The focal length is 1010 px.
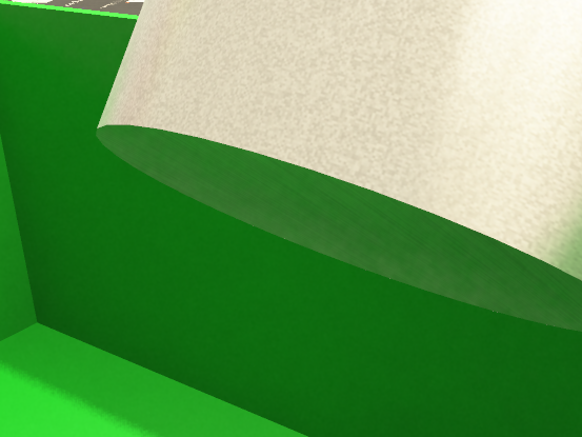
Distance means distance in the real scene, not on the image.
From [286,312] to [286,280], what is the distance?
0.02 metres

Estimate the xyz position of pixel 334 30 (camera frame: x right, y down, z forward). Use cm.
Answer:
(1.0, -4.2, 22.5)

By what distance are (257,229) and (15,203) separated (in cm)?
21.4

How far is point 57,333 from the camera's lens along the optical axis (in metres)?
0.67

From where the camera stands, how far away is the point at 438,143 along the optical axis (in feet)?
0.72

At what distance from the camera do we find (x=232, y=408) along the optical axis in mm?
574

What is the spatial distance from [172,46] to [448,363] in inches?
10.14

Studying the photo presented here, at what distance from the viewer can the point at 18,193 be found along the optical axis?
646mm

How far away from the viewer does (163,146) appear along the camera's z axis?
0.27 metres

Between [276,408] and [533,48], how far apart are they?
1.192 feet

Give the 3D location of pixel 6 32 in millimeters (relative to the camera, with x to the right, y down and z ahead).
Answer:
(-165, -108, 594)

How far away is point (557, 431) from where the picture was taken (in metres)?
0.43

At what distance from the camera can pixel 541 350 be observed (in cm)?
42.4

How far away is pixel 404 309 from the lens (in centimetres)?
46.6

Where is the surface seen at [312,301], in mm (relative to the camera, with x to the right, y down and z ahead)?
(10, 41, 504)

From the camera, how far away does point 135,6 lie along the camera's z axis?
1739mm

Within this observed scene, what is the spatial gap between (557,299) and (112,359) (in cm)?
41.0
